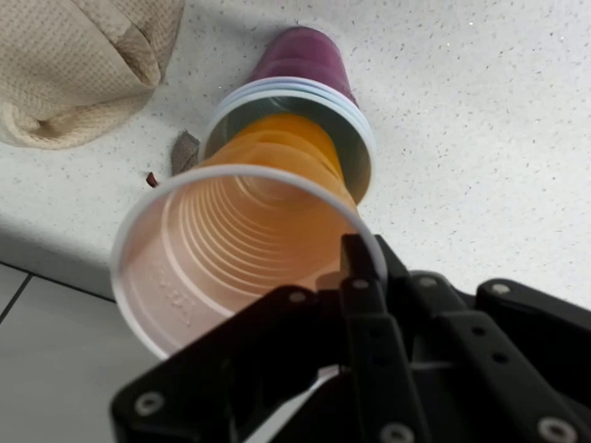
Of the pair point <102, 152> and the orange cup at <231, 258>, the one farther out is point <102, 152>.
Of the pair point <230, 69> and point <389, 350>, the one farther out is point <230, 69>.
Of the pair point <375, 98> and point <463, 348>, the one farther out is point <375, 98>.
